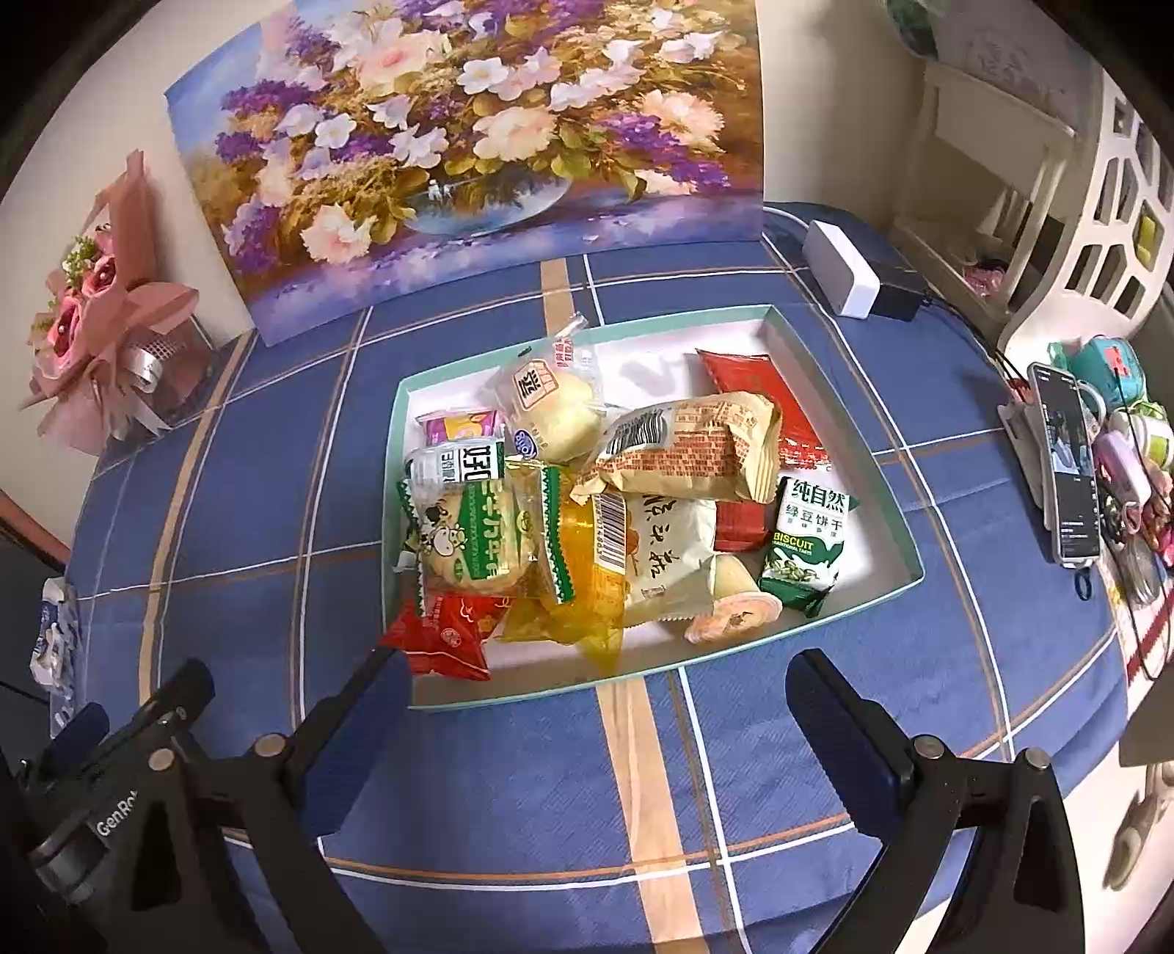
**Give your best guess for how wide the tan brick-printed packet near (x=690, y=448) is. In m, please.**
0.043

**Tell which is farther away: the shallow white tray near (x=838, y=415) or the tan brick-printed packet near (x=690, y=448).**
shallow white tray

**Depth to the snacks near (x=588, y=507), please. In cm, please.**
21.3

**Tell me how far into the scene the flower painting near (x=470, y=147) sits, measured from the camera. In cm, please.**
29.9

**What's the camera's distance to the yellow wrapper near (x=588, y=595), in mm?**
198

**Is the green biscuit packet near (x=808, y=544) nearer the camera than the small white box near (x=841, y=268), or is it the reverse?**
green biscuit packet

